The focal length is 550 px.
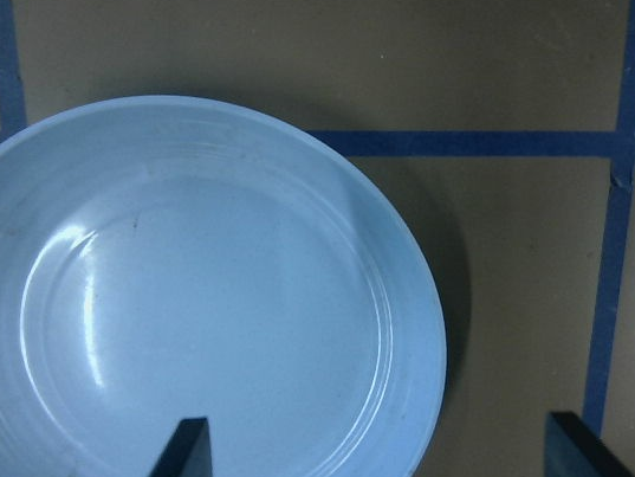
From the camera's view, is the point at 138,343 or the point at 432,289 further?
the point at 138,343

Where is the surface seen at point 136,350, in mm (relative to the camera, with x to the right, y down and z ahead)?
(-74, 46, 228)

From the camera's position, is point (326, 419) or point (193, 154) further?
point (326, 419)

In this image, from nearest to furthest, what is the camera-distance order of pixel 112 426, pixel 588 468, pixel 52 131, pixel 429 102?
pixel 588 468, pixel 52 131, pixel 429 102, pixel 112 426

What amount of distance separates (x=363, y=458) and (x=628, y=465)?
0.125 m

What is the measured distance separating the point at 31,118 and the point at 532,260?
0.206 meters

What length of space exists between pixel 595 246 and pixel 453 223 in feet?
0.199

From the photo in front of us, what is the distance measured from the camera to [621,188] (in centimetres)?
21.7

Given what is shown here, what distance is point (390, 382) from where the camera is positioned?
0.744ft

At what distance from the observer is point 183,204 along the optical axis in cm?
21.4

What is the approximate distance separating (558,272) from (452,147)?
70 mm

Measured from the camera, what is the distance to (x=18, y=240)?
212mm

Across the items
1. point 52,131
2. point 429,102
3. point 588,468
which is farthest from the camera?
point 429,102

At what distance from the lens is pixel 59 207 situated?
210 millimetres

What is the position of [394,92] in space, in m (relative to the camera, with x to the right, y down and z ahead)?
(0.030, -0.056, 0.208)

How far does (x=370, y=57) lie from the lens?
0.671 ft

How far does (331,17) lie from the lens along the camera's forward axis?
0.660 feet

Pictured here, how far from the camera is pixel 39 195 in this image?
0.206 m

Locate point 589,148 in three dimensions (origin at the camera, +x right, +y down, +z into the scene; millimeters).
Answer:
(108, -36, 213)

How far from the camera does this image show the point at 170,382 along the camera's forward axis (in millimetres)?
231

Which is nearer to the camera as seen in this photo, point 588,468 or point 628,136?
point 588,468

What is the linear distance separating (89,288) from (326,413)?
0.361 ft

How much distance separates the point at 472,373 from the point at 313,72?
14.3 cm
